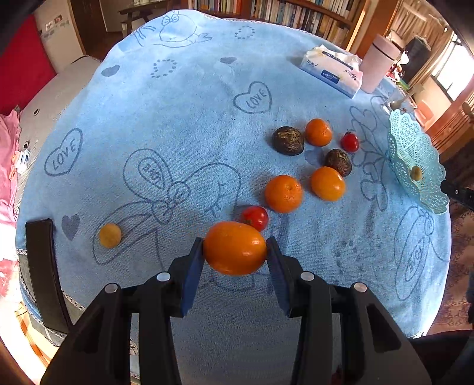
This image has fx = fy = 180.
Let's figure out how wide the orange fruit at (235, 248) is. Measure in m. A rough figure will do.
0.04 m
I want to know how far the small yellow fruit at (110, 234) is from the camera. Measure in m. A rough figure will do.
0.15 m
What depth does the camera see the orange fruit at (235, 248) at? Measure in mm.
103 mm
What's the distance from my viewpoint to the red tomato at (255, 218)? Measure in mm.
173 mm
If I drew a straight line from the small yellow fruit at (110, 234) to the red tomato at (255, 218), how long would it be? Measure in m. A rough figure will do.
0.15 m
